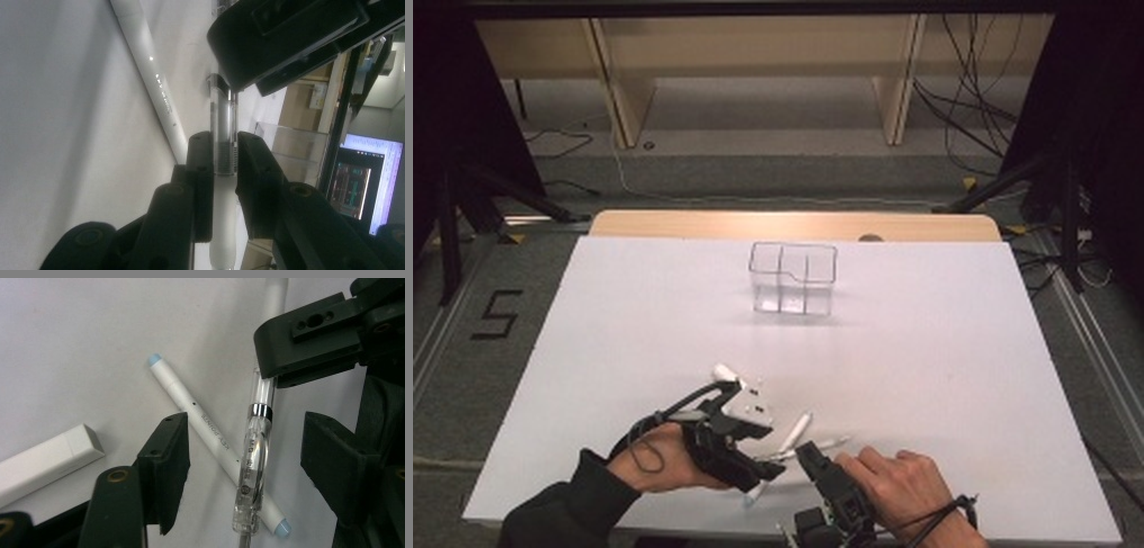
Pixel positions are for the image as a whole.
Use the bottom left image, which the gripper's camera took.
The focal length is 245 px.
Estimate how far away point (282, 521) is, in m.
0.143
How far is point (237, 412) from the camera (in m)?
0.175
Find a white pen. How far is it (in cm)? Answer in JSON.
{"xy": [213, 441], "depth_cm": 15.6}
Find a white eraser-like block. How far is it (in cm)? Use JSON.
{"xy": [38, 460], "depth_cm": 13.7}
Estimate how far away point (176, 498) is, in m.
0.085
